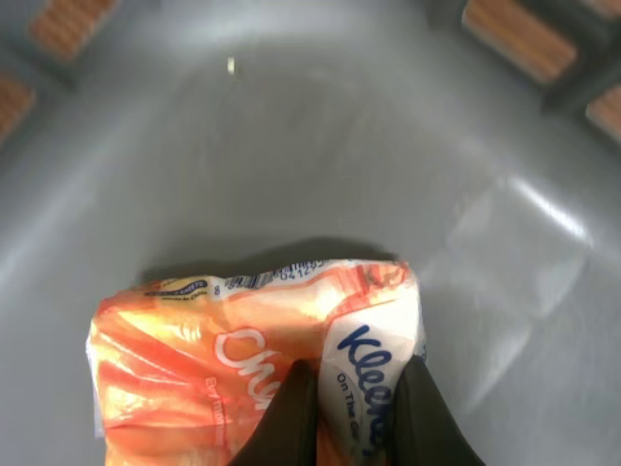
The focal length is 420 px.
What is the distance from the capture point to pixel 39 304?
0.125 meters

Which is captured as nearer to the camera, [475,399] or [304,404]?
[304,404]

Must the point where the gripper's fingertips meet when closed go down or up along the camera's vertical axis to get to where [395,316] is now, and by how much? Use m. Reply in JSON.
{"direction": "up", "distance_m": 0.017}

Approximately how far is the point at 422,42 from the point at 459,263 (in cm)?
6.0

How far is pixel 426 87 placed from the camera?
111mm

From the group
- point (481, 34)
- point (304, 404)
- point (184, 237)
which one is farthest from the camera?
point (184, 237)

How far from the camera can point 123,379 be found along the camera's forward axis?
98 millimetres

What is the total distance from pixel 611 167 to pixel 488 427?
0.075 meters

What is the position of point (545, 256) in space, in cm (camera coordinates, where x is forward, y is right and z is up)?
(11.0, 6.4, -0.7)

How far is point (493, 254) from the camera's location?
112mm

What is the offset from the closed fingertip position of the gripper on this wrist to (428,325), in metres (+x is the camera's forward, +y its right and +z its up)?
(0.017, 0.026, 0.009)

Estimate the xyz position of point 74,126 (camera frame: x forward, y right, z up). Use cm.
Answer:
(11.8, -6.3, 2.9)

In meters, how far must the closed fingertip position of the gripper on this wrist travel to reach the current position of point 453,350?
0.037

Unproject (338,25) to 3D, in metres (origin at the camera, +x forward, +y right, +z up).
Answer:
(0.114, 0.008, 0.057)

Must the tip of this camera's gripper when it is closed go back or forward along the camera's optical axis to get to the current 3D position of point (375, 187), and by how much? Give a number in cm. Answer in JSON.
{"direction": "forward", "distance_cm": 2.1}

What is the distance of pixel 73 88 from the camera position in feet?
0.370

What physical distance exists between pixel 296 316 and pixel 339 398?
21 millimetres

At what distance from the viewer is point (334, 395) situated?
7.6 centimetres

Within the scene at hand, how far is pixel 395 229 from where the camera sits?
11.5 centimetres

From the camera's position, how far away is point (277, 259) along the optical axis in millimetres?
117

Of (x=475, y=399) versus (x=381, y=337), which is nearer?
(x=381, y=337)

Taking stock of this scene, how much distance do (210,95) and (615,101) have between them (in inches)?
3.95

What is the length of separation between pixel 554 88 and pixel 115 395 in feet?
0.407

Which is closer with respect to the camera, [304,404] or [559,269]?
[304,404]

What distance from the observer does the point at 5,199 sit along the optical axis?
0.119 metres

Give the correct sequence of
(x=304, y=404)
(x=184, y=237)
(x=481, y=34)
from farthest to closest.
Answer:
(x=184, y=237)
(x=481, y=34)
(x=304, y=404)

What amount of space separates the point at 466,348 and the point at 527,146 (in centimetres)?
5.7
